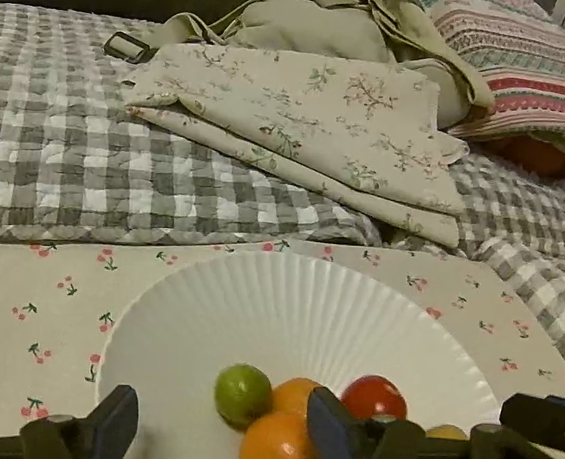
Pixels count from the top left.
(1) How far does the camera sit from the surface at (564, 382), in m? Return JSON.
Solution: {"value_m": 0.304}
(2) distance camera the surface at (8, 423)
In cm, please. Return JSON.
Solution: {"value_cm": 18.2}
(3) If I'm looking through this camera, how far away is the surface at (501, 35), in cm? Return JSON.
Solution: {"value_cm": 56.5}
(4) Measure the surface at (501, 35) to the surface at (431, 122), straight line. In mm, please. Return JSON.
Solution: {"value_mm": 204}
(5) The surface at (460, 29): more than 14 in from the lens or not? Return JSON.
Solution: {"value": true}
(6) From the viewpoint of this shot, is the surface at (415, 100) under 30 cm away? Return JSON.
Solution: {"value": false}
